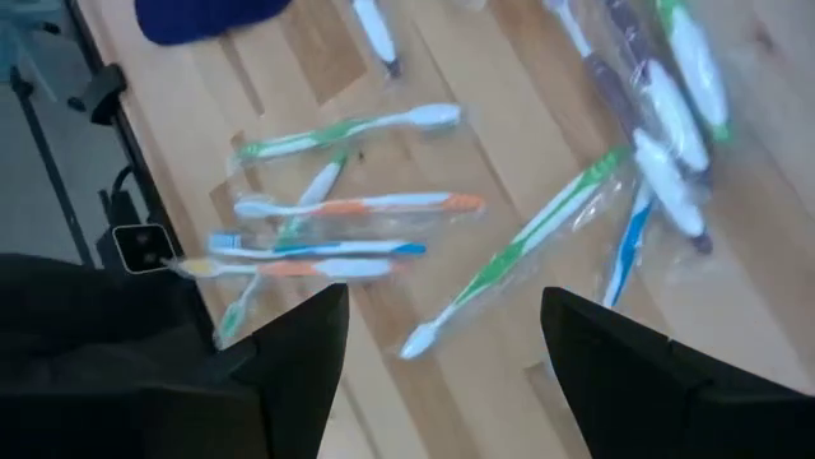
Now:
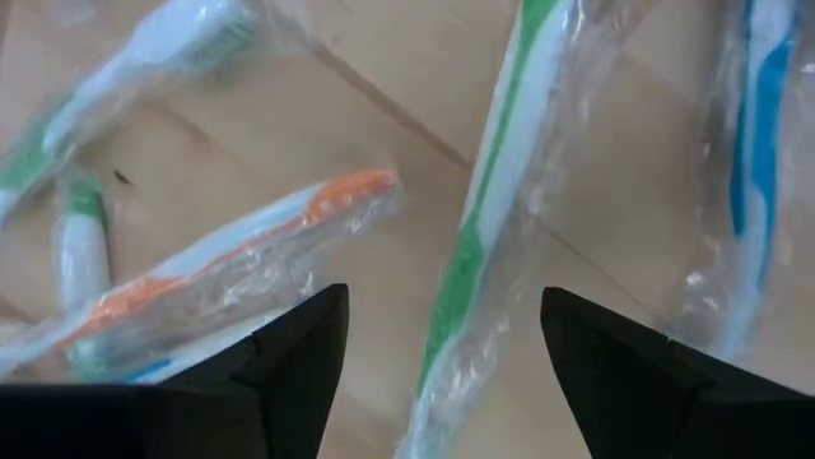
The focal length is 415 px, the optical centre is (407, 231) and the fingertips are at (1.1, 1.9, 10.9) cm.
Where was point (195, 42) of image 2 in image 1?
[432, 123]
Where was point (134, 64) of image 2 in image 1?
[404, 120]
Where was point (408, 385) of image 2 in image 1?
[445, 297]
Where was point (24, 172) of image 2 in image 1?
[327, 136]
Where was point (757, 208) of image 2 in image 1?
[618, 269]
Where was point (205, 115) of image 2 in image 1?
[415, 148]
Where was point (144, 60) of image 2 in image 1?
[409, 120]
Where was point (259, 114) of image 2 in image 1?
[438, 157]
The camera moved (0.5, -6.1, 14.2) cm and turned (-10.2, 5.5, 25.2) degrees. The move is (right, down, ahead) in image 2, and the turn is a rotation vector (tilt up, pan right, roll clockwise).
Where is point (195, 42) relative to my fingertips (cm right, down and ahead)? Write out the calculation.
Match in image 1: (432, 123)
Lens distortion: small
Without the rotation = (432, 123) rotated by (10.2, -5.5, -25.2) degrees = (325, 50)
Shift in x = 325 - 195 = 130 px
Pixels from centre = 325 - 407 = -82 px
Depth = (focal length * move right - pixels from centre * move ahead) / shift = (415 * 0.5 - (-82) * 14.2) / 130 = (207.5 - (-1164.4)) / 130 = 1371.9 / 130 = 10.6 cm
Right of the camera = (x - centre x) * depth / focal length = (195 - 407) * 10.6 / 415 = -5.4 cm
Down from the camera = (y - centre y) * depth / focal length = (42 - 231) * 10.6 / 415 = -4.8 cm
From the fingertips = (right, down, depth) - fingertips = (-5.4, -4.8, 10.6) - (1.1, 1.9, 10.9) = (-6.5, -6.7, -0.3) cm
Between the fingers? no
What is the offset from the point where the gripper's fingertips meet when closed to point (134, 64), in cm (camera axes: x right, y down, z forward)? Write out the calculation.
Match in image 1: (404, 120)
Lens distortion: small
Without the rotation = (404, 120) rotated by (10.2, -5.5, -25.2) degrees = (296, 59)
Shift in x = 296 - 134 = 162 px
Pixels from centre = 296 - 407 = -111 px
Depth = (focal length * move right - pixels from centre * move ahead) / shift = (415 * 0.5 - (-111) * 14.2) / 162 = (207.5 - (-1576.2)) / 162 = 1783.7 / 162 = 11.0 cm
Right of the camera = (x - centre x) * depth / focal length = (134 - 407) * 11.0 / 415 = -7.2 cm
Down from the camera = (y - centre y) * depth / focal length = (64 - 231) * 11.0 / 415 = -4.4 cm
From the fingertips = (right, down, depth) - fingertips = (-7.2, -4.4, 11.0) - (1.1, 1.9, 10.9) = (-8.3, -6.3, 0.1) cm
Between the fingers? no
